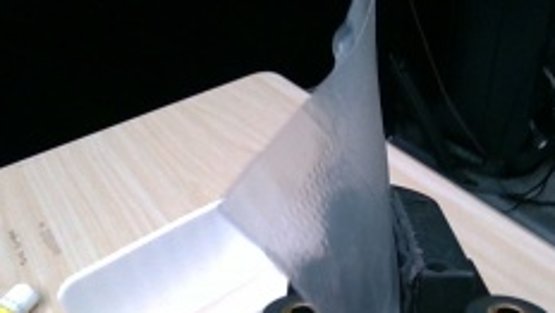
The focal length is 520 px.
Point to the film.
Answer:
(331,201)

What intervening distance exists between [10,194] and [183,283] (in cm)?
27.2

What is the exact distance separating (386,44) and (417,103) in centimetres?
19.2

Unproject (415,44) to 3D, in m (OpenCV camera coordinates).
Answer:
(0.385, -0.312, 1.441)

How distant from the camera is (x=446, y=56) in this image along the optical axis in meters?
1.429

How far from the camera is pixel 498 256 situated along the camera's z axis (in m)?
0.386

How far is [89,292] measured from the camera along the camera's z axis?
299 millimetres

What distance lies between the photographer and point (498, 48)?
1.299 meters

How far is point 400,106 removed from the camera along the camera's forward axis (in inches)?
62.41

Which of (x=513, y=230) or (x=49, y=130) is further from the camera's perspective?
(x=49, y=130)

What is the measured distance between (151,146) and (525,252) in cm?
37.7

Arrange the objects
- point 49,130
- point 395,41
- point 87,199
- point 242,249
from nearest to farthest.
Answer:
1. point 242,249
2. point 87,199
3. point 49,130
4. point 395,41

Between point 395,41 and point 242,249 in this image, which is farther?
point 395,41

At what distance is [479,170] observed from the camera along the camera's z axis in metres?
1.482

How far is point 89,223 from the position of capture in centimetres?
47.3

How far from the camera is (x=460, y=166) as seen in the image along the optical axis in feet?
4.977

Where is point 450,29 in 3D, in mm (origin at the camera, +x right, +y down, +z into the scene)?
(467, -340, 1382)

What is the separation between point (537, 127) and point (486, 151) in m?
0.150
